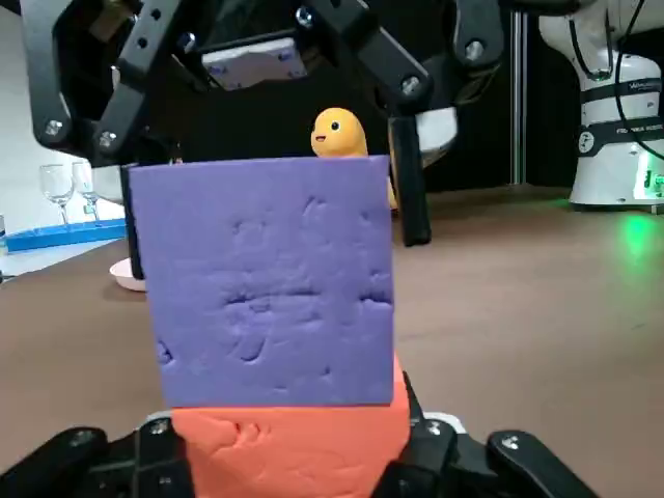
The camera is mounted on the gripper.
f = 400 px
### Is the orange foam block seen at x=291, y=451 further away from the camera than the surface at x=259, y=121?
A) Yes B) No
B

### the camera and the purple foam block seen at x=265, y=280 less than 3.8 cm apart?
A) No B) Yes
A

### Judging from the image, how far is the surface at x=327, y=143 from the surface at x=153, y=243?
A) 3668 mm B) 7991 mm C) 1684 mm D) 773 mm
D

